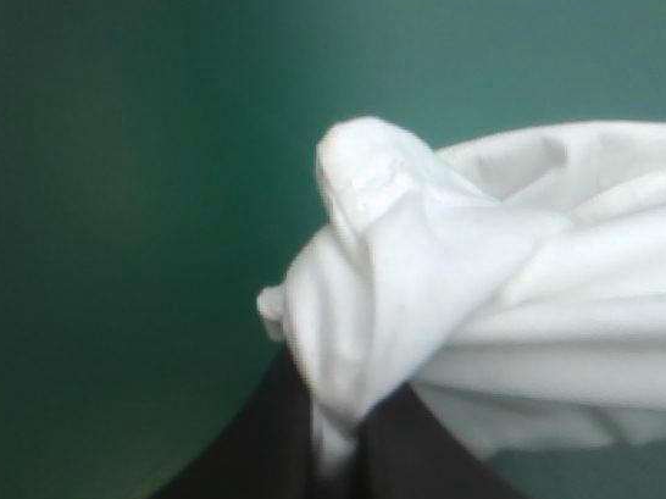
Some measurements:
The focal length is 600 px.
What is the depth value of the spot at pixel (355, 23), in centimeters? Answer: 30.5 cm or so.
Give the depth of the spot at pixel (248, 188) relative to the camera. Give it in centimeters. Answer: Roughly 29.2 cm.
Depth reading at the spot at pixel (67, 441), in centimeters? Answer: About 27.5 cm from the camera.
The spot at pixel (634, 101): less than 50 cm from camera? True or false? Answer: True
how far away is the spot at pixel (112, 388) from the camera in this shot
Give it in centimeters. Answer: I'd estimate 27.7 cm.
